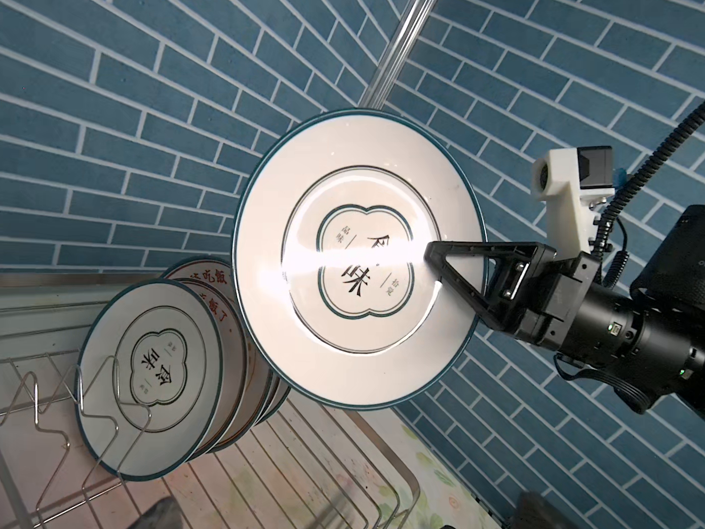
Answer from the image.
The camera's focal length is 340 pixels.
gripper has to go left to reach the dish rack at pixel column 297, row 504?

yes

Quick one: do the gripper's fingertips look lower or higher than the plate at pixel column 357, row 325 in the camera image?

lower

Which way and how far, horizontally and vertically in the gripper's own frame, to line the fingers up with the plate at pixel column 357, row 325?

1.1 cm to the right; 3.0 cm down

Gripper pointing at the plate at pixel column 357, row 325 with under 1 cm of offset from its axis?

no

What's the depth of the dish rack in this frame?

roughly 42.9 cm

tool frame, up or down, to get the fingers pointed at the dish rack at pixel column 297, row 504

down

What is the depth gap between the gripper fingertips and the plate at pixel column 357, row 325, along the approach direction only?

roughly 15.4 cm

